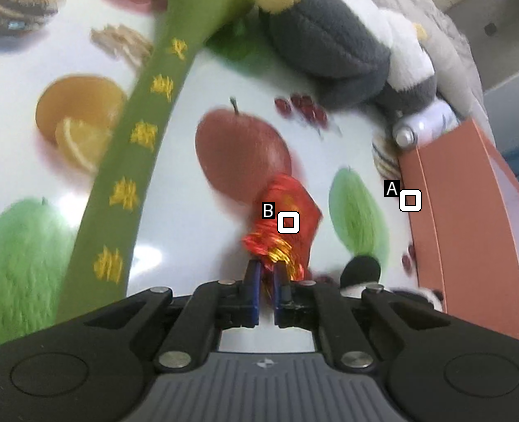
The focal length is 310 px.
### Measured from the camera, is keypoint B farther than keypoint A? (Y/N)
N

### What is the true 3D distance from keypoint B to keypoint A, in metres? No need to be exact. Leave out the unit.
0.24

